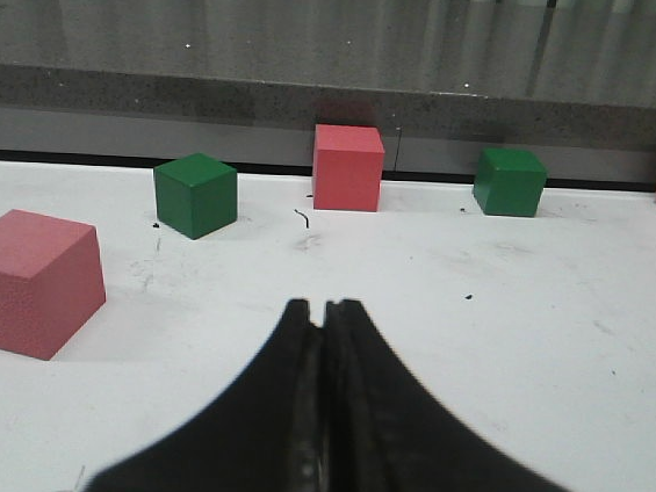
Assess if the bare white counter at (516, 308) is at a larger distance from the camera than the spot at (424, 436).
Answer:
Yes
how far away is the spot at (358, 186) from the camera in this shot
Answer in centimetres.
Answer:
50.7 cm or so.
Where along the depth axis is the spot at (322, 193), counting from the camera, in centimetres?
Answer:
Depth: 51.0 cm.
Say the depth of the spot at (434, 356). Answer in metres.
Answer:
It's about 0.366 m away.
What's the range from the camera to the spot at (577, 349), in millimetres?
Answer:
About 383 mm.
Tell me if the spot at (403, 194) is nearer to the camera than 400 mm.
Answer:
No
